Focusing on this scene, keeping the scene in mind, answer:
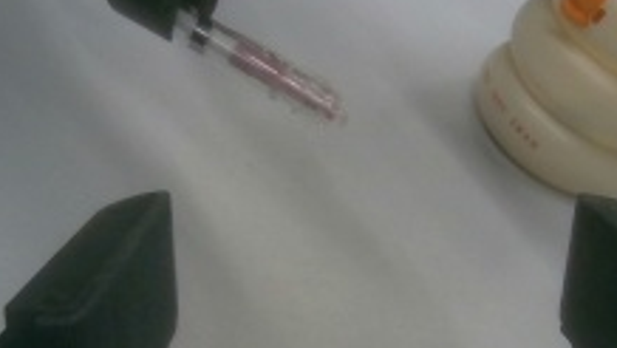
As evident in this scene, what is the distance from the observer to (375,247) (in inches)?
9.45

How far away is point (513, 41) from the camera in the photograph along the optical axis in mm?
295

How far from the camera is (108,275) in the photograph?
7.4cm

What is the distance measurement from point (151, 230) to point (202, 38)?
0.117 meters

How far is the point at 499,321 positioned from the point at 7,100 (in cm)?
20.4

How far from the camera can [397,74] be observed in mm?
324

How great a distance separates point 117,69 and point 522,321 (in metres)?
0.194

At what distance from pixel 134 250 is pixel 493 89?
9.96 inches

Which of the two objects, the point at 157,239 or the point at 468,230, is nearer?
the point at 157,239

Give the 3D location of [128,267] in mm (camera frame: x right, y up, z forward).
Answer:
(-23, -12, 79)

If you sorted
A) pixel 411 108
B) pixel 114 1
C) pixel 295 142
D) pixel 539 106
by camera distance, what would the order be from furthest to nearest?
pixel 411 108 > pixel 539 106 > pixel 295 142 > pixel 114 1

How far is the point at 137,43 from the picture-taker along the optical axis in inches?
10.66

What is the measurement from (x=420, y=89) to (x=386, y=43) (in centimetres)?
3.6

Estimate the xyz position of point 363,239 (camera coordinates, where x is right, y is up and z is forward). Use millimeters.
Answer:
(22, -26, 241)

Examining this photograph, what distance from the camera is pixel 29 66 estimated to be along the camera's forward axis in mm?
242

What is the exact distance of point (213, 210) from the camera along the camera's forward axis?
0.741 feet

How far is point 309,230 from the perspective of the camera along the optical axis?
9.25 inches

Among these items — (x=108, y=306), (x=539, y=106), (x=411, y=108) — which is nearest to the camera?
(x=108, y=306)

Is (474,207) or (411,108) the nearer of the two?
(474,207)

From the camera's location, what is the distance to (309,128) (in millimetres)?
273

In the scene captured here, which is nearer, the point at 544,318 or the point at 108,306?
the point at 108,306

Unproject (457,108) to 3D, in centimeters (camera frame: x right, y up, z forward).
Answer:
(7.8, 3.4, 32.1)

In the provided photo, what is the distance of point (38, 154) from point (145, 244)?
0.151 m
